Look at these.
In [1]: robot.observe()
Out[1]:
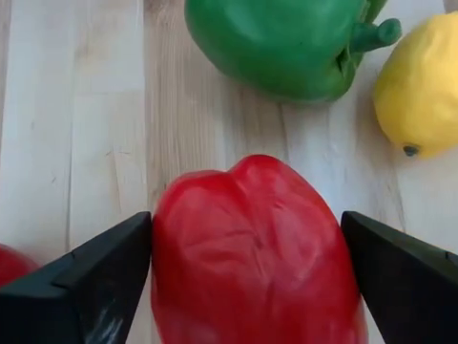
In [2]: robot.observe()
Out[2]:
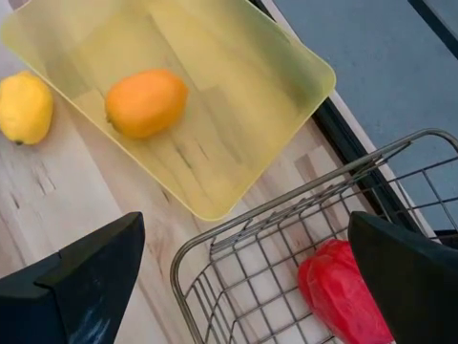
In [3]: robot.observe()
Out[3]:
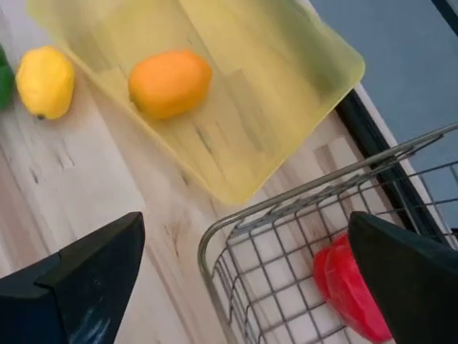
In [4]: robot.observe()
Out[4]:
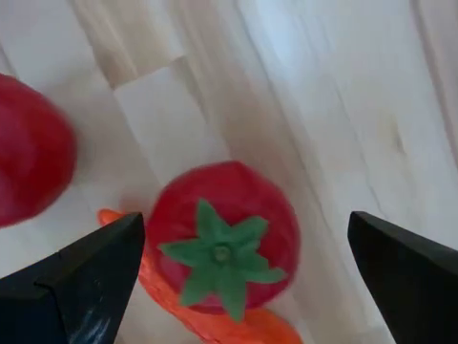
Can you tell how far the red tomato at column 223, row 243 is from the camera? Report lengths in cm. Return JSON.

{"answer_cm": 11.6}

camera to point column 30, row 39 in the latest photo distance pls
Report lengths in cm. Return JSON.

{"answer_cm": 16.1}

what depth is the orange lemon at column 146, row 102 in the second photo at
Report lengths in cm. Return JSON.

{"answer_cm": 27.4}

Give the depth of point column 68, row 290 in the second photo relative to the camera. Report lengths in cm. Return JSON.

{"answer_cm": 6.1}

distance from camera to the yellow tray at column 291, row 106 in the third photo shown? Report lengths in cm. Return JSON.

{"answer_cm": 33.9}

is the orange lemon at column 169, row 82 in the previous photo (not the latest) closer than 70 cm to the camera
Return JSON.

{"answer": true}

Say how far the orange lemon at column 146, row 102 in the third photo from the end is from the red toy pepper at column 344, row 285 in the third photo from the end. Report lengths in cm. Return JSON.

{"answer_cm": 22.5}

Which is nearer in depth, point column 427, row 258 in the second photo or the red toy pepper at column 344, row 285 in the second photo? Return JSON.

{"answer": "point column 427, row 258 in the second photo"}

